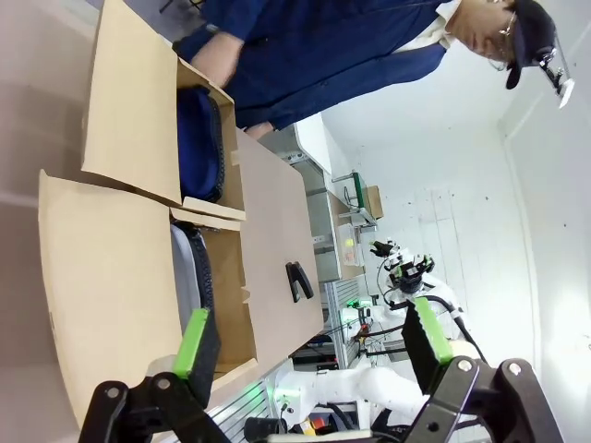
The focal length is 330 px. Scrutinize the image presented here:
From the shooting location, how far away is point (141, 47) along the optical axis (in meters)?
0.341

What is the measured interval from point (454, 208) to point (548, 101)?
4.735ft

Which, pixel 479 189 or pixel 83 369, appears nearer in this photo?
pixel 83 369

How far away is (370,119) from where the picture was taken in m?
3.079

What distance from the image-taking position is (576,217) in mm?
1901

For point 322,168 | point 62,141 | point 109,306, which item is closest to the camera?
point 109,306

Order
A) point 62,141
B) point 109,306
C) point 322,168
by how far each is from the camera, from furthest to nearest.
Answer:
point 322,168, point 62,141, point 109,306

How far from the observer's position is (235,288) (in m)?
0.550

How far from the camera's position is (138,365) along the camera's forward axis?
270 mm

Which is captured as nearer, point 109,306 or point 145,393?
point 145,393

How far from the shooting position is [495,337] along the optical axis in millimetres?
2770

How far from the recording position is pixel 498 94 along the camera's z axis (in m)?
2.569

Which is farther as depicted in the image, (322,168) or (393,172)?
(393,172)

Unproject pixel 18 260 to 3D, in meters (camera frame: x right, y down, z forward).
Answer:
(-0.282, 0.035, 0.257)

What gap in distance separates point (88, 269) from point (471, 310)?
3.364 meters

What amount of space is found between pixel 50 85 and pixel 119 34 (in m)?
0.115

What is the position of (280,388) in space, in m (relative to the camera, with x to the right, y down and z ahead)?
(-0.049, 0.522, 0.997)

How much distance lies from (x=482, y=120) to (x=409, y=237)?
1.464 metres

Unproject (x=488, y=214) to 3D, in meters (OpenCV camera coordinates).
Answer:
(1.925, -0.118, 2.958)

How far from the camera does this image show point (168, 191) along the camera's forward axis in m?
0.387

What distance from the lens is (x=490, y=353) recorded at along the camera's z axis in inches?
108.65

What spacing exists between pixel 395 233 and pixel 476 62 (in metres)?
1.830

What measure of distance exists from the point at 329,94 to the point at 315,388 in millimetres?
865
